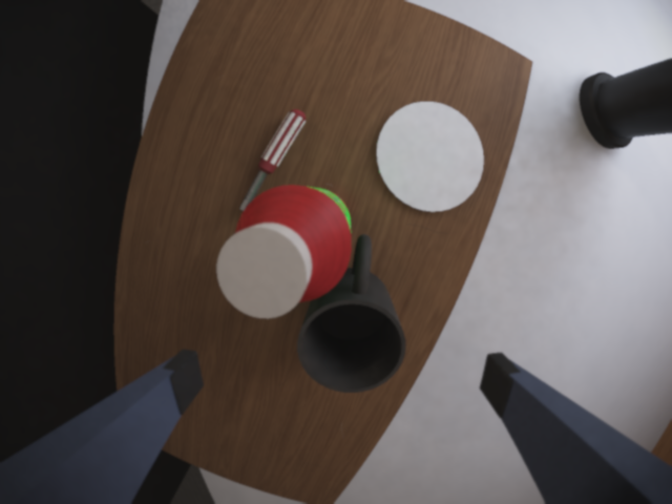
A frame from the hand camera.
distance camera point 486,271 Approximately 263 millimetres.
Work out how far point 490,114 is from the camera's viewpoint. Somewhere near 233 millimetres.
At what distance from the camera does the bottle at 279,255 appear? Depth: 90 millimetres.
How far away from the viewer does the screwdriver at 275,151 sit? Its depth is about 235 millimetres.
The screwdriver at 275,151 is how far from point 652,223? Just about 482 millimetres.
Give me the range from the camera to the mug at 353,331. 275 millimetres, roughly.
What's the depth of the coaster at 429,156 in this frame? I'd estimate 241 millimetres.
